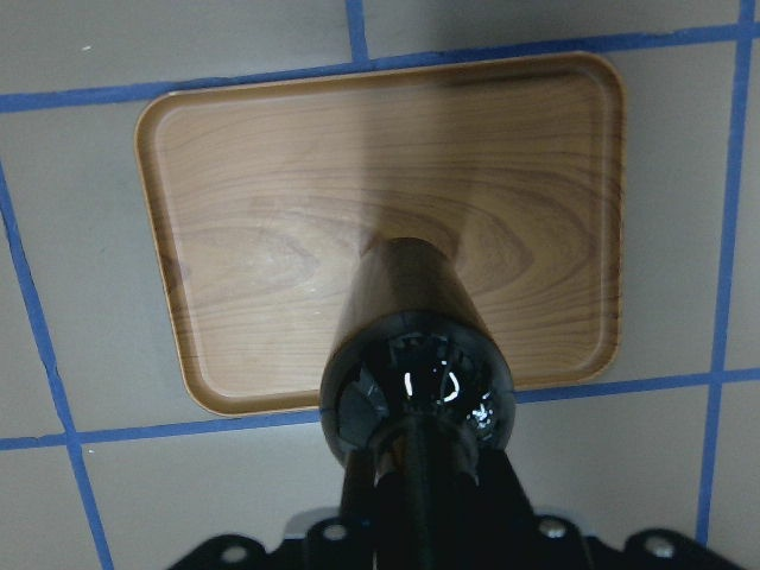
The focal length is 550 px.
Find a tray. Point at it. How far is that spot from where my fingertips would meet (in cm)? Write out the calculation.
Where the fingertips would meet: at (425, 484), depth ≈ 16.0 cm
Tray: at (489, 160), depth ≈ 36.0 cm
Ahead = object depth − fingertip depth = 36.0 − 16.0 = 20.0 cm
Right of the fingertips ≈ 5.7 cm
Down from the fingertips ≈ -13.9 cm
Straight-line distance = √(ahead² + right² + down²) = √(20.0² + 5.7² + (-13.9)²) = 25.0 cm
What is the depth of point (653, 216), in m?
0.376
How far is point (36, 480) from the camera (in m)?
0.422
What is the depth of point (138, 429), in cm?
41.2
